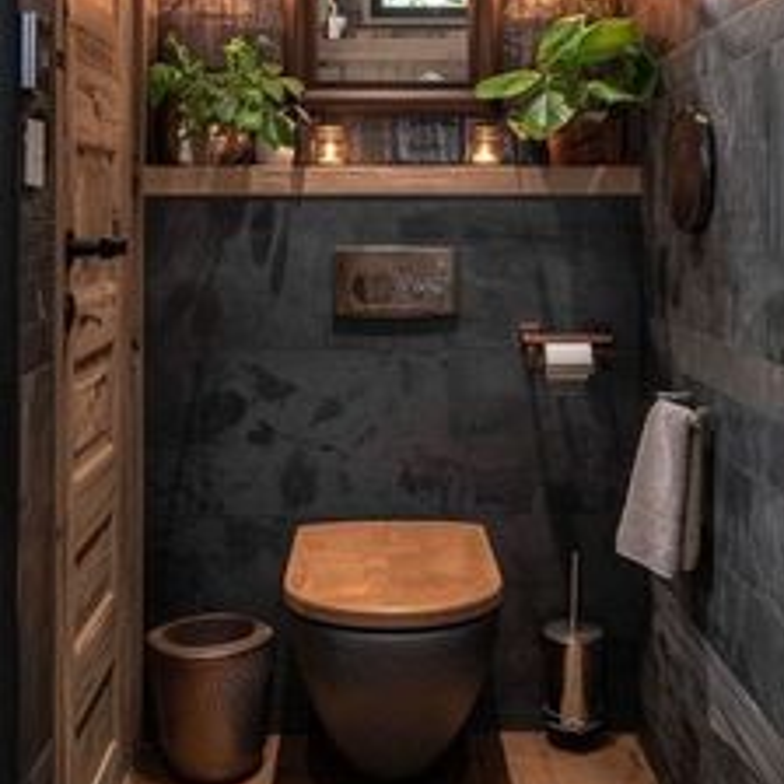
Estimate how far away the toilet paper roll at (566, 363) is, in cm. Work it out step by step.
Edges: (542, 360), (596, 360)
True size ~ 12.2 cm
Apparent size = 596 - 542 = 54 px
Focal length ~ 1220 px
Depth = focal length * true size / apparent size = 1220 * 12.2 / 54 = 275.6 cm
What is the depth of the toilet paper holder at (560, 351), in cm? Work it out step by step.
Edges: (518, 341), (611, 348)
True size ~ 22.3 cm
Apparent size = sqrt((611 - 518)**2 + (348 - 341)**2) = 93 px
Depth = focal length * true size / apparent size = 1220 * 22.3 / 93 = 292.5 cm
